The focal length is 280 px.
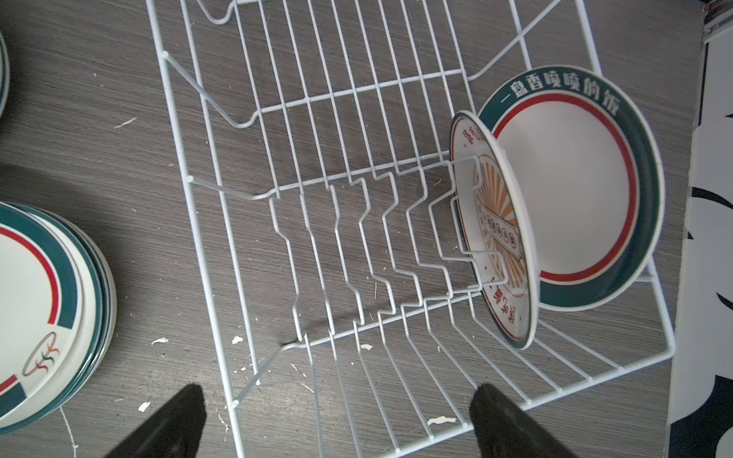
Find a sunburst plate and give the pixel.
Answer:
[494,227]

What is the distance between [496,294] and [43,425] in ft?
1.463

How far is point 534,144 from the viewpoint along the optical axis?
9.27 inches

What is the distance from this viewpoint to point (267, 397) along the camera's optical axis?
28.0 cm

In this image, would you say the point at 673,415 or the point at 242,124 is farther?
the point at 673,415

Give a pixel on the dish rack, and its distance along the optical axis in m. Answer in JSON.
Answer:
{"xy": [349, 115], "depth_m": 0.316}

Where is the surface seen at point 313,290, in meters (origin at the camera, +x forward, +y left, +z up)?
(0.297, 0.059, -0.062)

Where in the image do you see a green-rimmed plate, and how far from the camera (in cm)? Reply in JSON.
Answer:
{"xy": [574, 192], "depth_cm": 21.8}

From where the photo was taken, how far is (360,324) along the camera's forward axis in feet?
0.978

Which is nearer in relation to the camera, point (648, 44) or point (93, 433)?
point (93, 433)

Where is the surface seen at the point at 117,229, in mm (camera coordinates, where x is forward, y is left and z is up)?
(269, 259, 0)

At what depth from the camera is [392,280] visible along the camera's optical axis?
1.019 feet

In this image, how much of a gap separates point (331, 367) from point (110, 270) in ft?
0.810

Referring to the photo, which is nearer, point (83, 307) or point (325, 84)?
point (83, 307)

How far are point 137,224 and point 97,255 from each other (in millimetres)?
47

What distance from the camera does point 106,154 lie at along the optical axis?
273 millimetres

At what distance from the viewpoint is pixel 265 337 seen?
11.20 inches

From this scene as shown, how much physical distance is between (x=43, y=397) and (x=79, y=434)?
0.070m

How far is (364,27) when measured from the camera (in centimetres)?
32.7

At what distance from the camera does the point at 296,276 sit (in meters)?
0.288
